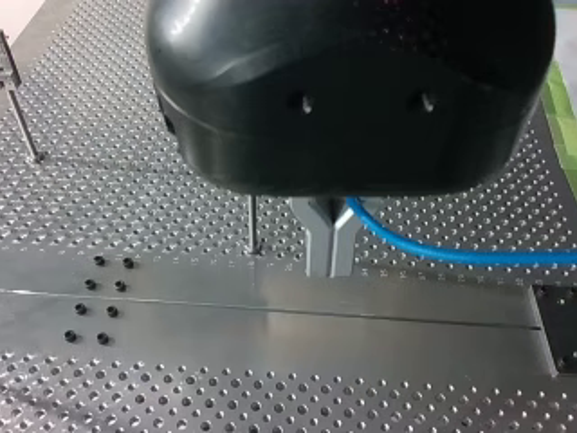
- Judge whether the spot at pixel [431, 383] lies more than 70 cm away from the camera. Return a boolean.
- False
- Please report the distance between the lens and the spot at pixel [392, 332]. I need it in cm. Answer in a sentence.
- In this image, the depth of the spot at pixel [392, 332] is roughly 52 cm.
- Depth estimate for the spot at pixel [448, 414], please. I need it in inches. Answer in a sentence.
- The distance from the camera to the spot at pixel [448, 414] is 19 in.
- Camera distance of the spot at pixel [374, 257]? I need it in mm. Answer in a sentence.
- The spot at pixel [374, 257] sits 589 mm from the camera.
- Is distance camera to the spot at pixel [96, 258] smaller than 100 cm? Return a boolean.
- True
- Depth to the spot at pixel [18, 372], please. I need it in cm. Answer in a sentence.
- The spot at pixel [18, 372] sits 48 cm from the camera.
